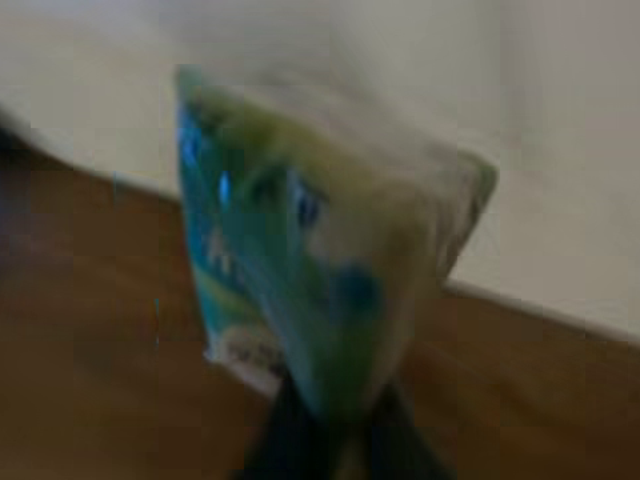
**How far away does pixel (594, 218) sit from the point where this was shot?
A) 29.0 cm
B) 49.9 cm**
A)

**Estimate how far from the lens pixel (196, 448) is.
A) 15.7 cm
B) 62.1 cm
C) 24.8 cm
D) 39.3 cm**
C)

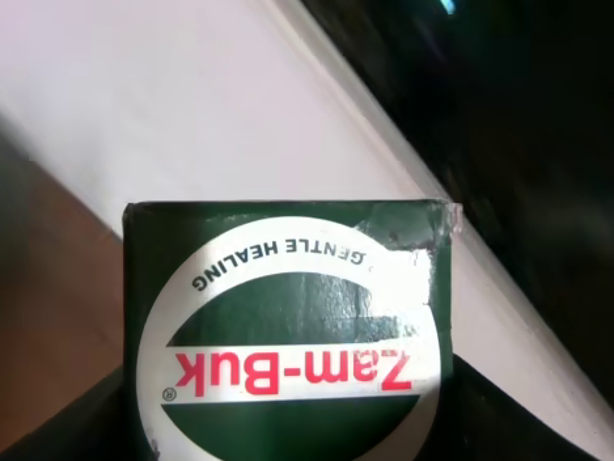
**How far away does pixel (118, 132) sit from the point where this was shot?
A) 49.3 cm
B) 10.6 cm
C) 4.9 cm
D) 22.9 cm**
A)

**Estimate how far from the lens the dark green Zam-Buk box at (287, 320) is.
A) 2.0 cm
B) 7.3 cm
C) 14.2 cm
D) 3.8 cm**
B)

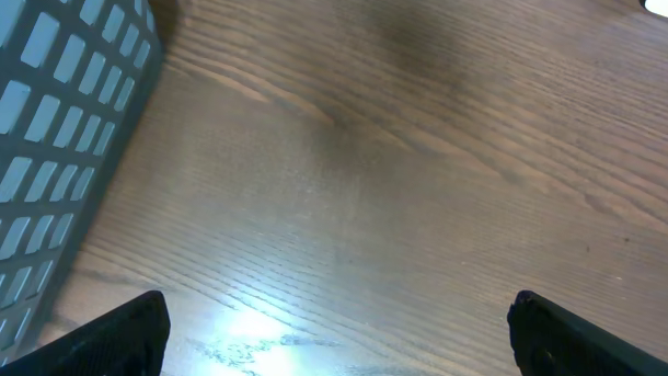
**How far away does pixel (209, 37) sit from the point where this was shot?
A) 21.1 cm
B) 32.6 cm
C) 13.6 cm**
B)

**Estimate how far from the lens pixel (142, 240) is.
A) 145.3 cm
B) 86.9 cm
C) 52.0 cm
D) 31.1 cm**
D)

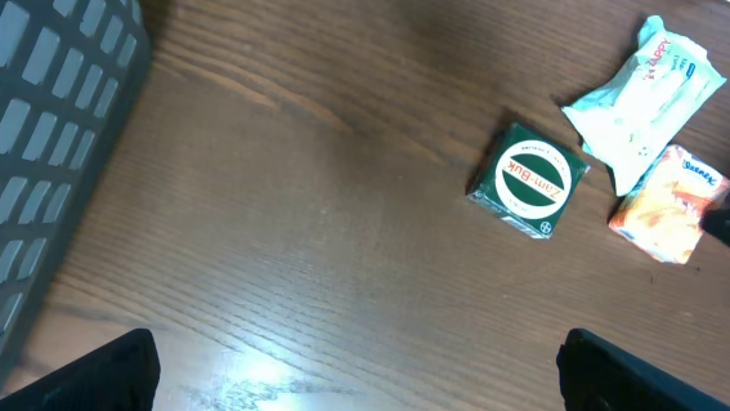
**How far away does the basket at (17, 126) sit from the point where this was shot?
A) 19.1 cm
B) 147.5 cm
C) 37.7 cm
D) 74.6 cm**
A)

**Estimate how far from the lens pixel (352, 278) is.
A) 137.1 cm
B) 31.1 cm
C) 65.3 cm**
B)

